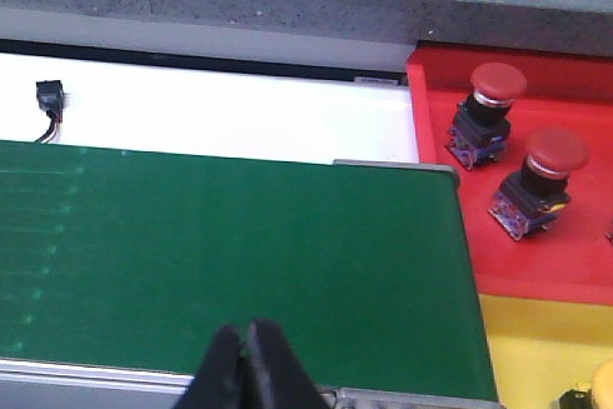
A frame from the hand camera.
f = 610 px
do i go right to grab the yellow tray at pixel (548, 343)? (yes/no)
yes
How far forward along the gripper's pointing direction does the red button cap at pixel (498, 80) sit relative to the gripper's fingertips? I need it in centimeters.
33.7 cm
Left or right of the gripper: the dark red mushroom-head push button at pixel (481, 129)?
right
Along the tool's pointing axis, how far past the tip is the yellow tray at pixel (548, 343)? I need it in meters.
0.232 m
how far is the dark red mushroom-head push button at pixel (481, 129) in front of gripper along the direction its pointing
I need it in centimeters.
34.8 cm
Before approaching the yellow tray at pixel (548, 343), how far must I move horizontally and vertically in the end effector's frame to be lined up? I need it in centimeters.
18.4 cm right, then 14.4 cm down
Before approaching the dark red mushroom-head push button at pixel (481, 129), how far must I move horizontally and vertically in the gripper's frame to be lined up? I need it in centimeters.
16.9 cm right, then 3.8 cm down
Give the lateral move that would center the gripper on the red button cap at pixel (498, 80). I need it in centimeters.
17.3 cm right
